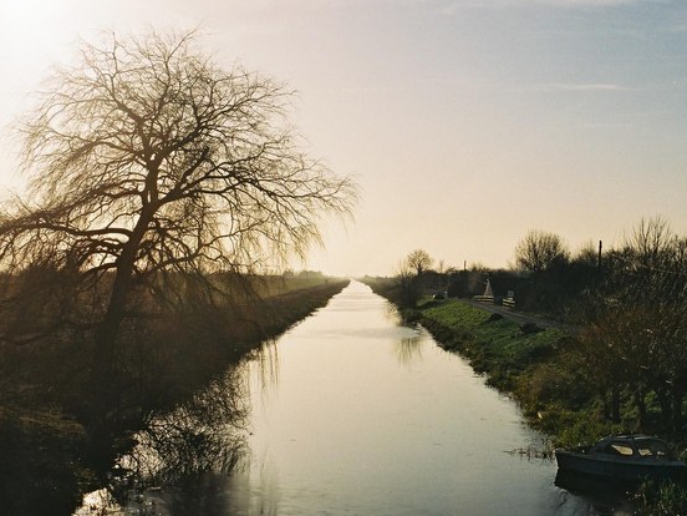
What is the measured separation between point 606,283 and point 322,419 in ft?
50.3

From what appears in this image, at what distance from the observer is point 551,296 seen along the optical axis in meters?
78.7

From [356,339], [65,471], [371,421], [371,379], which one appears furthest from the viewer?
[356,339]

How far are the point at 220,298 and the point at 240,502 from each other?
5531mm

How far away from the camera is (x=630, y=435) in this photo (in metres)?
21.7

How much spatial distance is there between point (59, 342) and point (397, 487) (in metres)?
10.0

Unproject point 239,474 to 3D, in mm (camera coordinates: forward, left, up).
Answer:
(22272, 2915, -6060)

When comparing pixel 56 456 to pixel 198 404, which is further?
pixel 198 404

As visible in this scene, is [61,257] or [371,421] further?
[371,421]

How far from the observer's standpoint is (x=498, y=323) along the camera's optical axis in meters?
68.1

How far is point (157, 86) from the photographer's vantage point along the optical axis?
2156 cm

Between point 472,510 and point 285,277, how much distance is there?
26.0 ft

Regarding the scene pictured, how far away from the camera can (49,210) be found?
19.9 m

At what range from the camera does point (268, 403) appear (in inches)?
1378

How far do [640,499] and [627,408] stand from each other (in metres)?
9.04

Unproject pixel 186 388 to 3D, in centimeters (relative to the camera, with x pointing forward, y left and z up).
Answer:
(2300, 456, -377)

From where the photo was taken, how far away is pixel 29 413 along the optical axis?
20046 mm

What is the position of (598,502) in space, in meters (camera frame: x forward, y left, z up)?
(20.36, -6.58, -6.32)

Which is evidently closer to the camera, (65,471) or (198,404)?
(65,471)

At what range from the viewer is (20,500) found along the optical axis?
16257 millimetres

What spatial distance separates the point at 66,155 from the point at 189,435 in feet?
27.9

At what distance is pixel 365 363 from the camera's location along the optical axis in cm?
5258

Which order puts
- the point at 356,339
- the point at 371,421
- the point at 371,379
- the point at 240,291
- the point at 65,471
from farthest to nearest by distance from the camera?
1. the point at 356,339
2. the point at 371,379
3. the point at 371,421
4. the point at 240,291
5. the point at 65,471
